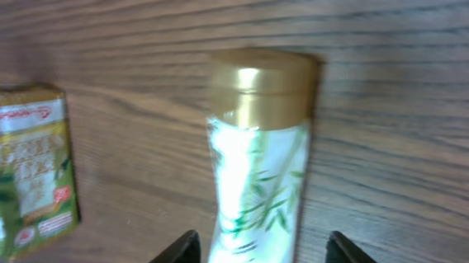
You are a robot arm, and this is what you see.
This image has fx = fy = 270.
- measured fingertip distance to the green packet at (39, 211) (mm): 226
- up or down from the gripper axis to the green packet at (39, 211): down
